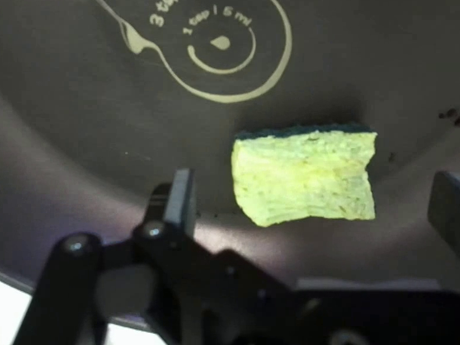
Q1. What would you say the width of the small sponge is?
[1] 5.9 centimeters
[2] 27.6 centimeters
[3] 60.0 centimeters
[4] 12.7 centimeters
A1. 1

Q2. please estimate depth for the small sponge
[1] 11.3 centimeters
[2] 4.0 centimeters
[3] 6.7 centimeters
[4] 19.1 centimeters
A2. 4

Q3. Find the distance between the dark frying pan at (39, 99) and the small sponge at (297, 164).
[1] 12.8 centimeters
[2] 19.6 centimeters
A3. 1

